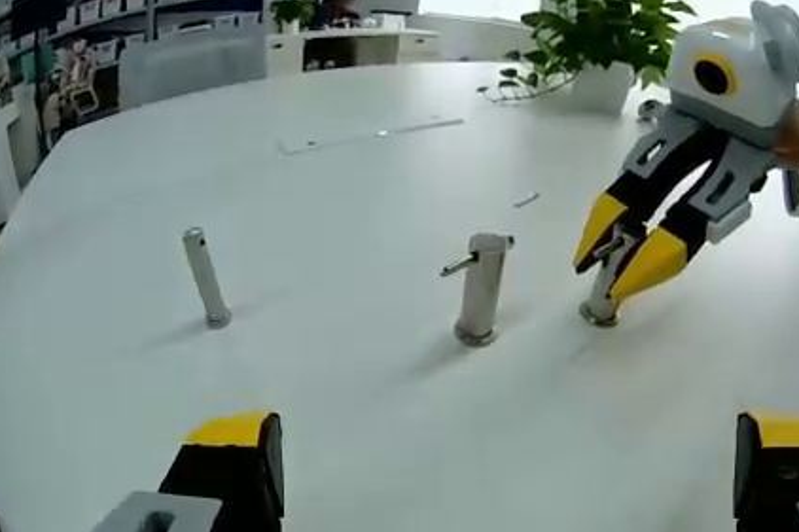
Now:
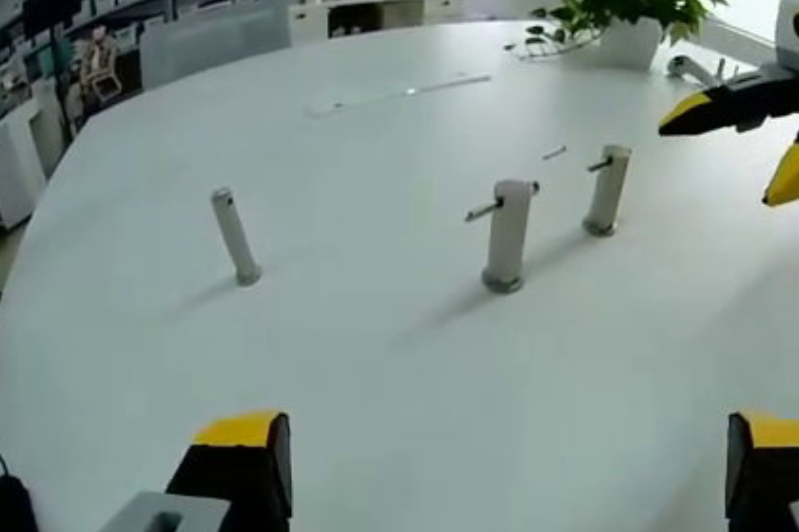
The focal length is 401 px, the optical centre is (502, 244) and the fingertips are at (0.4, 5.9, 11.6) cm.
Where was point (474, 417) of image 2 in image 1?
[450, 471]
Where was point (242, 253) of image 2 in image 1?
[212, 295]
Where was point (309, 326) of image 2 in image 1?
[281, 374]
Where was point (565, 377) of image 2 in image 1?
[539, 432]
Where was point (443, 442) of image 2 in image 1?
[420, 495]
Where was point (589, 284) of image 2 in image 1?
[562, 338]
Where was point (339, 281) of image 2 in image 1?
[311, 329]
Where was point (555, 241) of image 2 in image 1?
[527, 293]
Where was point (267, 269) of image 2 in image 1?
[238, 313]
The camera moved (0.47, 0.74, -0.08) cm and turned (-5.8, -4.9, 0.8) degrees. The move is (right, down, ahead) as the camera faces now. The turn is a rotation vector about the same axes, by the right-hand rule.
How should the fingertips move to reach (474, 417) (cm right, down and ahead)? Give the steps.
Same point in image 1: (450, 471)
Lens distortion: too large to triangulate
Depth ≈ 17.1 cm
Right of the camera ≈ -1.3 cm
Down from the camera ≈ 7.9 cm
Offset = (right, down, depth) - fingertips = (-1.3, 7.9, 17.1) - (0.4, 5.9, 11.6) = (-1.7, 2.0, 5.5) cm
Between the fingers? no
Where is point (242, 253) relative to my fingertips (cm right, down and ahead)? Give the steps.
Same point in image 1: (212, 295)
Lens distortion: too large to triangulate
Depth ≈ 20.7 cm
Right of the camera ≈ -15.9 cm
Down from the camera ≈ 0.5 cm
Offset = (right, down, depth) - fingertips = (-15.9, 0.5, 20.7) - (0.4, 5.9, 11.6) = (-16.3, -5.4, 9.1) cm
Between the fingers? no
